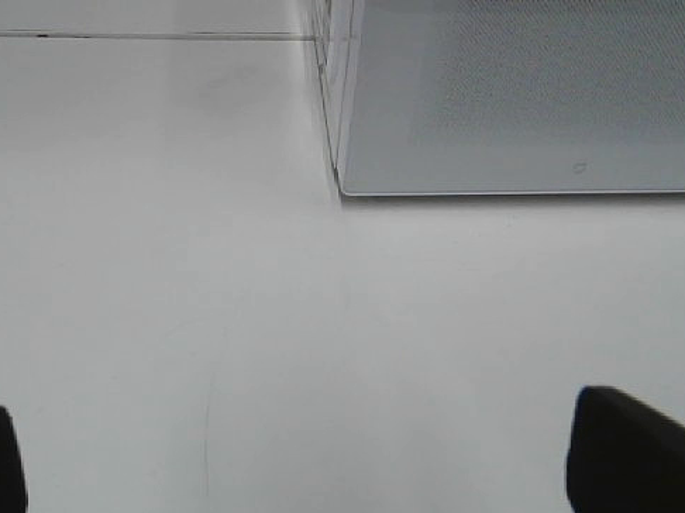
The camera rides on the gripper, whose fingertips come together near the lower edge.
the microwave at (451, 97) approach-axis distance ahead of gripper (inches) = 14.9
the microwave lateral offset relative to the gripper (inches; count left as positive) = -4.2
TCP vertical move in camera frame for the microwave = up
